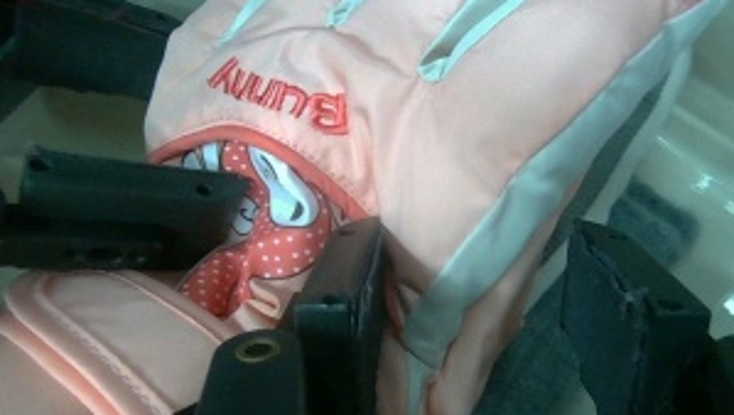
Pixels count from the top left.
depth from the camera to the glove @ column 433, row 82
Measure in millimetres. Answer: 90 mm
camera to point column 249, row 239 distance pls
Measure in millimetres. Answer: 104 mm
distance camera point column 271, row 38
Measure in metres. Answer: 0.11 m
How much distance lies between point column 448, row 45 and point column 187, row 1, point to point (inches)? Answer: 4 in
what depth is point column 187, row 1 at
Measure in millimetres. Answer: 171 mm
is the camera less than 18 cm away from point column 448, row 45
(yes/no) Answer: yes
